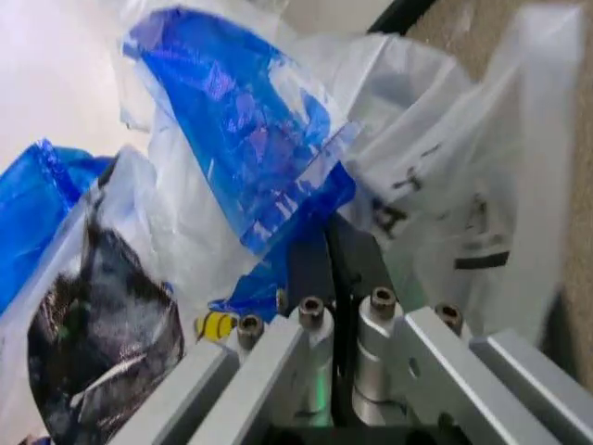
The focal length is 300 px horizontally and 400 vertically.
Q1. Please compute the straight-line distance between the spot at pixel (71, 42) and the spot at pixel (65, 78). I need it in millimetres. Use a full sentence.
A1. distance from the spot at pixel (71, 42) to the spot at pixel (65, 78) is roughly 36 millimeters

Q2. Please compute the straight-line distance between the spot at pixel (587, 212) and the spot at pixel (585, 332). I need it in millimetres. Use a full sentence.
A2. distance from the spot at pixel (587, 212) to the spot at pixel (585, 332) is roughly 92 millimeters

Q3. Please compute the straight-line distance between the spot at pixel (22, 51) and the spot at pixel (582, 350). I need it in millimetres. Use a full sentence.
A3. distance from the spot at pixel (22, 51) to the spot at pixel (582, 350) is roughly 603 millimeters

